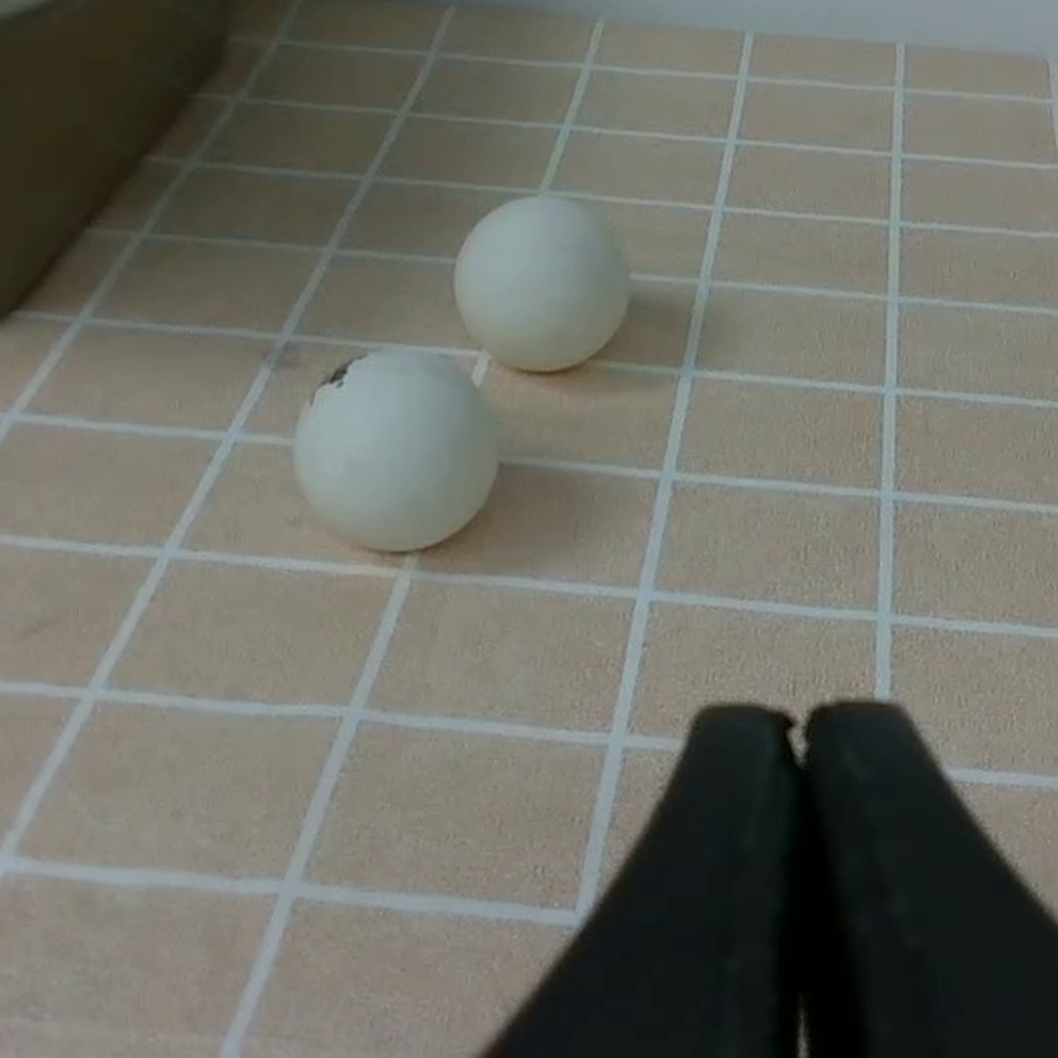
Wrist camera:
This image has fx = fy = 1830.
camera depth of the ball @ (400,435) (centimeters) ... 35.0
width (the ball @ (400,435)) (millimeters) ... 39
